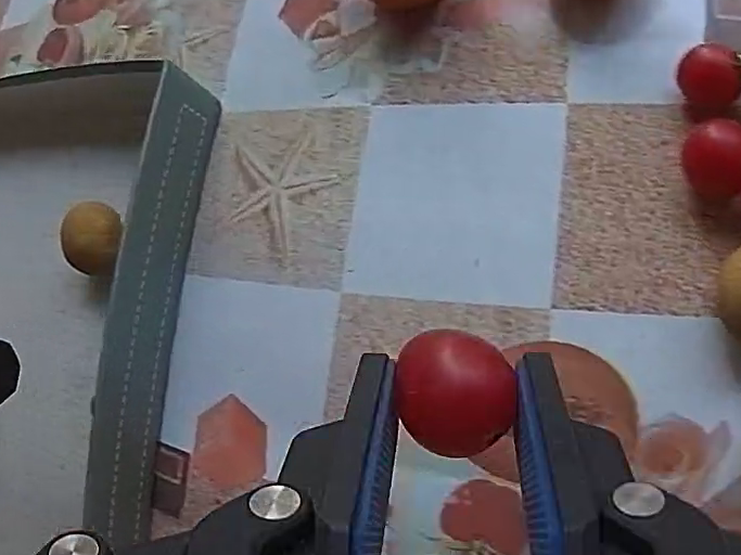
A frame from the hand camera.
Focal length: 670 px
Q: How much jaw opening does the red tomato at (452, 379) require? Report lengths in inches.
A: roughly 0.8 inches
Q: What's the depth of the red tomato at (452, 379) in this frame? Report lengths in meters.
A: About 0.105 meters from the camera.
